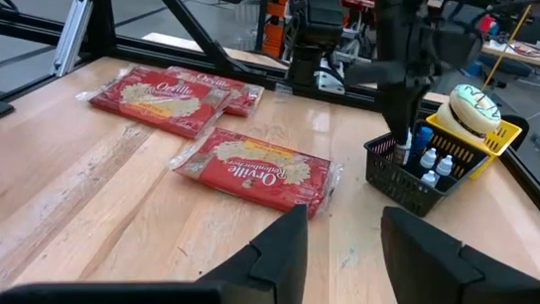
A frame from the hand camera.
Compute the distance between the fingertips and the red food packet seen at (272, 175). I need it in cm.
Answer:
25.8
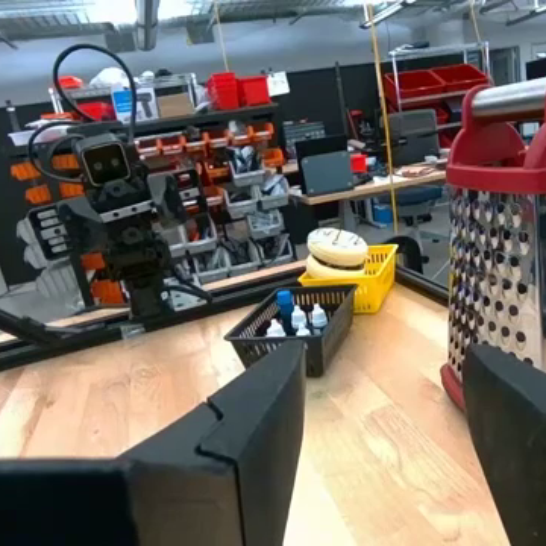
Compute the distance between the fingertips and the silver cylinder seen at (508, 100). I need it in cm.
Answer:
28.4
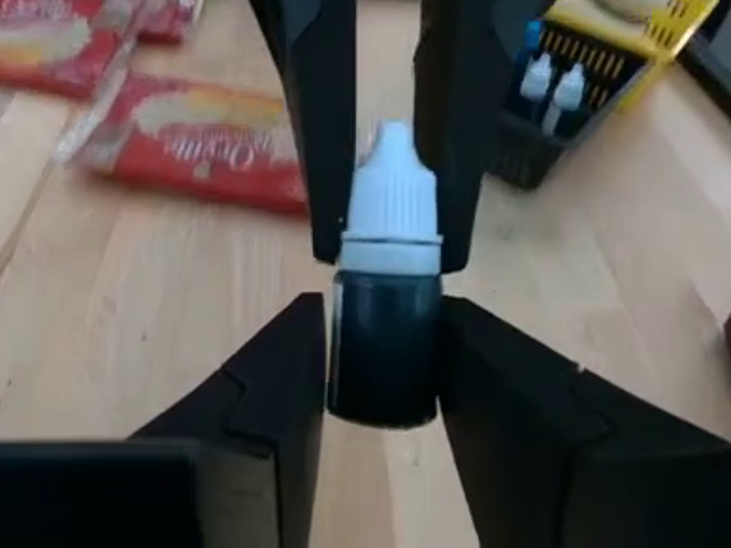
Compute the distance between the fingertips and the yellow basket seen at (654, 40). I need it in cm.
Answer:
44.7
